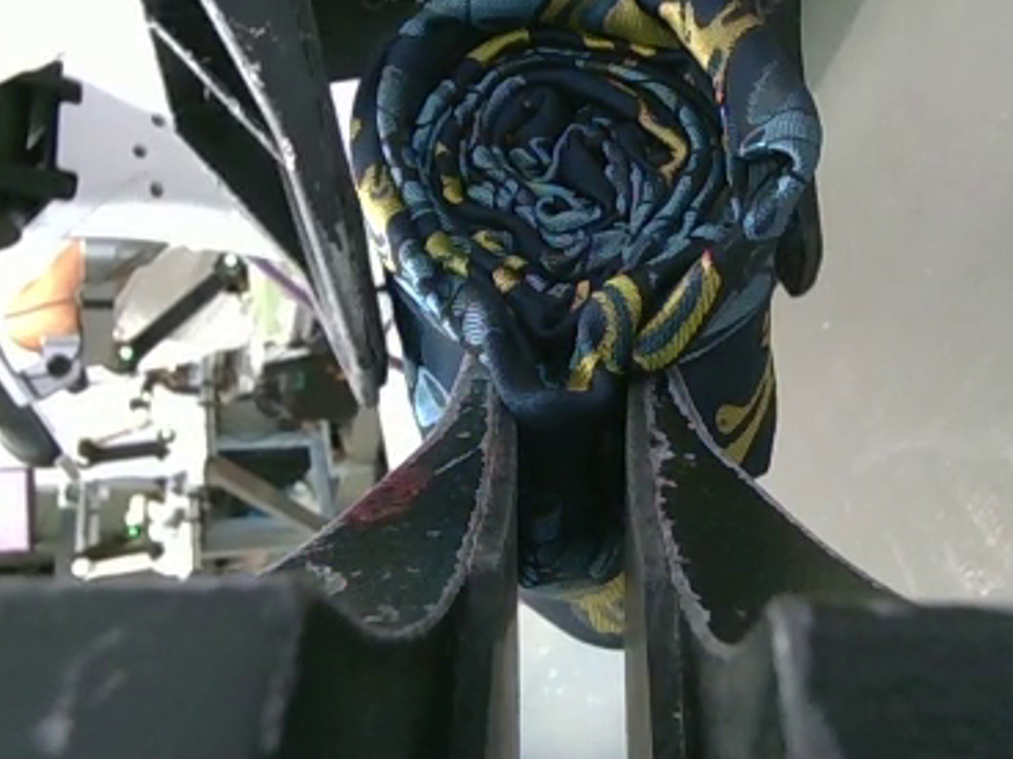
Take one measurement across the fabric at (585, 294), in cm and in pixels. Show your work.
True size ~ 5.2 cm
Edges: (403, 342), (773, 246)
Size in the image = sqrt((773 - 403)**2 + (342 - 246)**2) = 382 px
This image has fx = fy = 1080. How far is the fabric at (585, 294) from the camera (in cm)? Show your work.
Distance from the camera = focal length * true size / size in the image = 1080 * 5.2 / 382 = 14.7 cm
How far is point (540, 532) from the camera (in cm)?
8.6
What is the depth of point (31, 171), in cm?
45.8
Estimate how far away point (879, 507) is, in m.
0.444
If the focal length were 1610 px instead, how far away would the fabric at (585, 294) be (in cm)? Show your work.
Distance from the camera = focal length * true size / size in the image = 1610 * 5.2 / 382 = 21.9 cm
